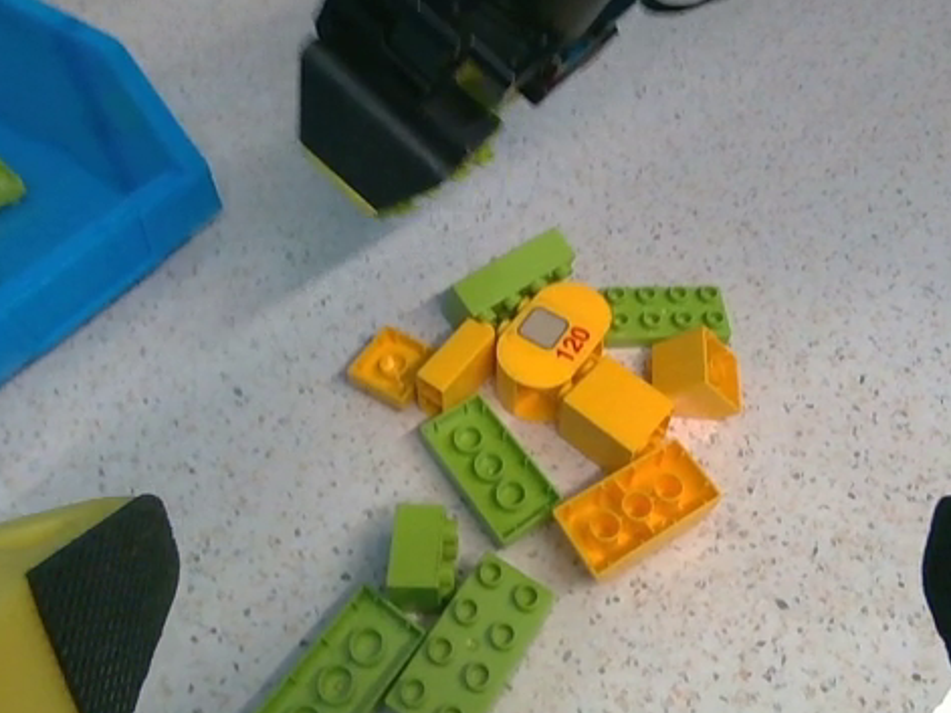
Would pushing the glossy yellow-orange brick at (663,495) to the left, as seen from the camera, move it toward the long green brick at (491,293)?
yes
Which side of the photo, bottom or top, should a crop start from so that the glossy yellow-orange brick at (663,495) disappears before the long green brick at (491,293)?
bottom
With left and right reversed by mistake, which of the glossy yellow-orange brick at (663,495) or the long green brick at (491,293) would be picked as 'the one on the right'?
the long green brick
